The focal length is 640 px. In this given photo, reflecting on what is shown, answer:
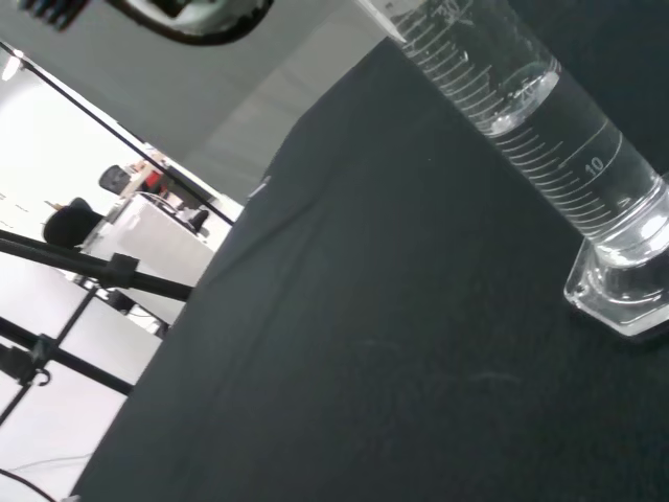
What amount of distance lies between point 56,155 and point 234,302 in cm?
666.7

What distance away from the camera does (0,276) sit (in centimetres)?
202.3

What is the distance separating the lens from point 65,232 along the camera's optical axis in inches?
114.74

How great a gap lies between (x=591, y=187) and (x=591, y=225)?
1.4 centimetres

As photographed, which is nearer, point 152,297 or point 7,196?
point 152,297

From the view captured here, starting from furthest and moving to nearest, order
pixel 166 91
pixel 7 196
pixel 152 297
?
1. pixel 7 196
2. pixel 152 297
3. pixel 166 91

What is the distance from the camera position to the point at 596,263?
0.203 metres

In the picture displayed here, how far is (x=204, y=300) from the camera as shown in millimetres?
633

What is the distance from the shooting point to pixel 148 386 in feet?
1.909

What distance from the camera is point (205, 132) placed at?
225.5 cm

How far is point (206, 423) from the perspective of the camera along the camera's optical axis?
407 millimetres

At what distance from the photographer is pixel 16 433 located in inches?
69.09

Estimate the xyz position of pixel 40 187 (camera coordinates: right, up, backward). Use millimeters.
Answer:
(-2999, 652, -6508)

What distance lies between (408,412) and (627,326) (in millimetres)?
92

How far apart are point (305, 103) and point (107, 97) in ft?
2.367

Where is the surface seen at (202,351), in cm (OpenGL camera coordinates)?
(-11.0, -8.1, -52.1)

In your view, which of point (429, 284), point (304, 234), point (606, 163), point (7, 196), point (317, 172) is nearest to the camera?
point (606, 163)

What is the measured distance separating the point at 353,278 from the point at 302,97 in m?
1.715

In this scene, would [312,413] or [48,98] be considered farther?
[48,98]

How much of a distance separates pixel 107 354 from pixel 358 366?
7.012 feet

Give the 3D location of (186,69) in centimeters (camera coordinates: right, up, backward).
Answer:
(-47.4, 57.6, -202.1)

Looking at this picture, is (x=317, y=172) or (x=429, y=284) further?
(x=317, y=172)

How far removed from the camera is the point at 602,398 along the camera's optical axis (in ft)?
0.584
